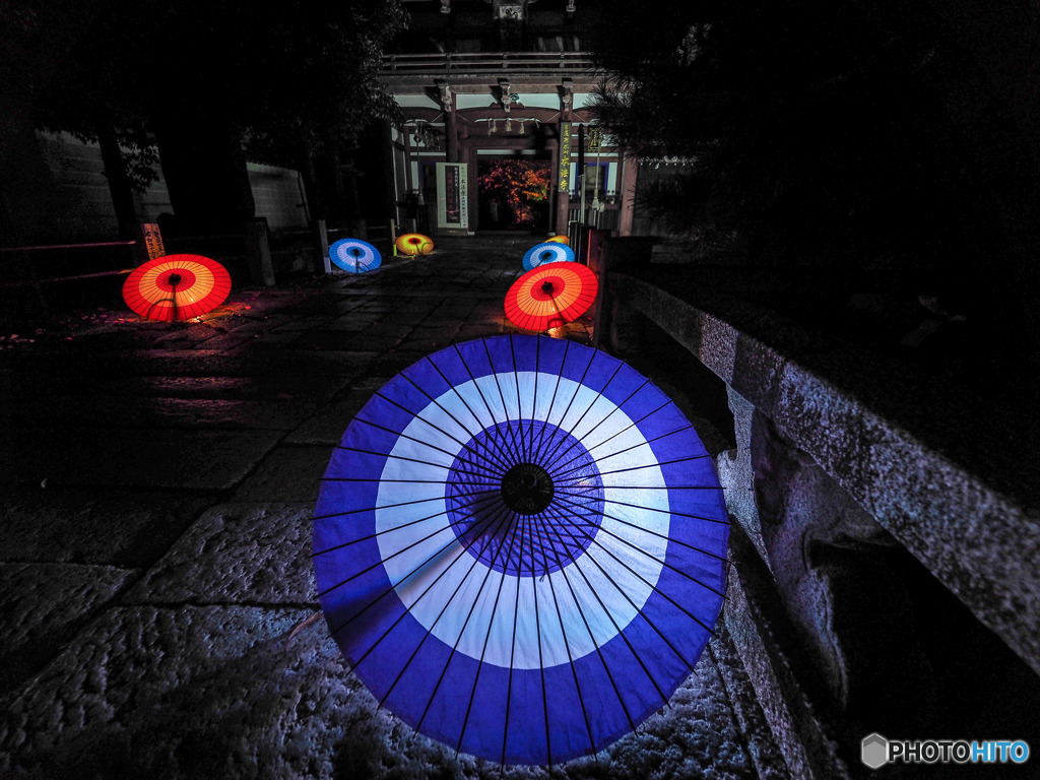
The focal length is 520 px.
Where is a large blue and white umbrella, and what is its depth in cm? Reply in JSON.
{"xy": [522, 547], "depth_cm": 136.5}
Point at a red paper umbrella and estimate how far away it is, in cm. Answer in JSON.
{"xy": [176, 287], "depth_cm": 491.7}
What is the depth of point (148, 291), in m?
4.812
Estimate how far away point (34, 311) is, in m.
5.399
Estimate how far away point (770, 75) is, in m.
2.158
